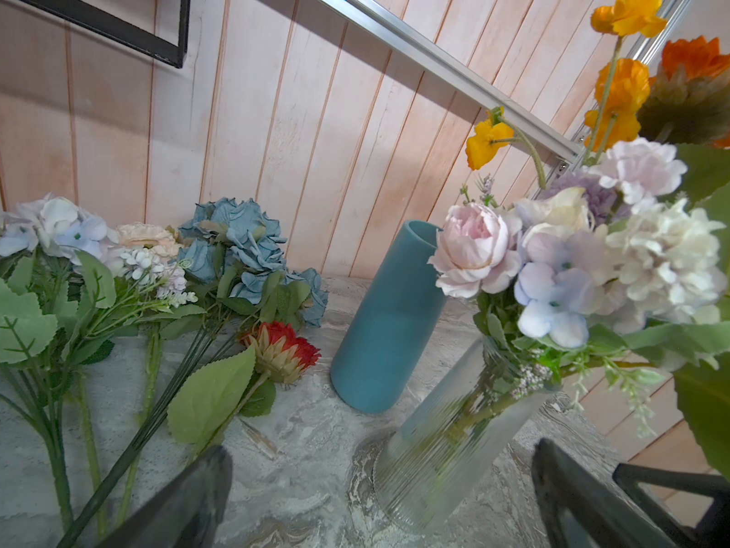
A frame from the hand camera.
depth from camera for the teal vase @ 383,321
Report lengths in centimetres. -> 32.3
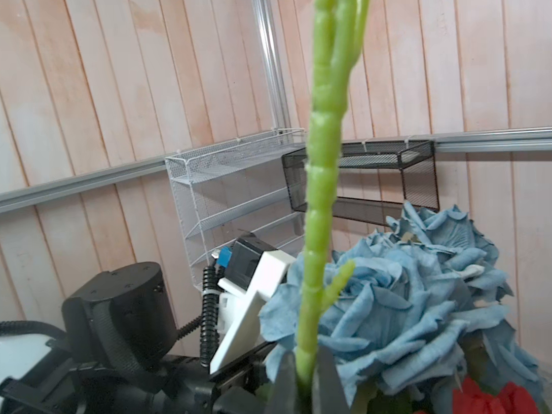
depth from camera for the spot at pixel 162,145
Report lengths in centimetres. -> 79.8
